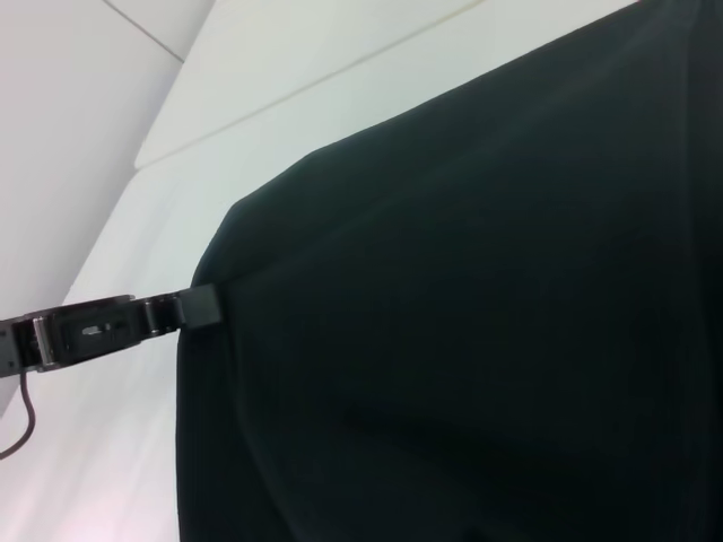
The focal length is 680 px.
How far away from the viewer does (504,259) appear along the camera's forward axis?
0.267 meters

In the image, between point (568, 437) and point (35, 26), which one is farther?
point (35, 26)

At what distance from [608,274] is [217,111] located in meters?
0.535

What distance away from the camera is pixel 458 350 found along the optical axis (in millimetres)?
264

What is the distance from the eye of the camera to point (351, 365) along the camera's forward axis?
30.0cm

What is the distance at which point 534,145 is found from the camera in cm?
27.8

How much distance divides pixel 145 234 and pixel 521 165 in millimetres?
470

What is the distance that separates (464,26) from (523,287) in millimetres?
225

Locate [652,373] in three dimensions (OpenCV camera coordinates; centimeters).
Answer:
(8.8, 3.1, 21.3)

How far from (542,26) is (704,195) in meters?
0.170

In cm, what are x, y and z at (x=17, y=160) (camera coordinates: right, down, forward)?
(-40.0, -13.0, 79.0)

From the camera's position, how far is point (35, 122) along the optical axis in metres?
0.804

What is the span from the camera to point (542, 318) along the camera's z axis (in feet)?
0.806

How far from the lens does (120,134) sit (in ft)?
2.860

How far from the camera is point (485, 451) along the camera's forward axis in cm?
24.0

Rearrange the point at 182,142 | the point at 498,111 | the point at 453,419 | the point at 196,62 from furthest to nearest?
the point at 196,62
the point at 182,142
the point at 498,111
the point at 453,419

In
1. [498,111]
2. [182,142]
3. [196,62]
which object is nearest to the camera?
[498,111]

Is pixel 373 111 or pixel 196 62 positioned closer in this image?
pixel 373 111

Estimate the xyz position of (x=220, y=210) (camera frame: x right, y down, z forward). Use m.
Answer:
(-0.118, -0.051, 0.548)

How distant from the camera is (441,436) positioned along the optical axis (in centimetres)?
25.3

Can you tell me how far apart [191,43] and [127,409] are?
620 mm

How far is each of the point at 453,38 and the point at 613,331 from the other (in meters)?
0.255

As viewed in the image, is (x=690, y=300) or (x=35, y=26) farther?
(x=35, y=26)
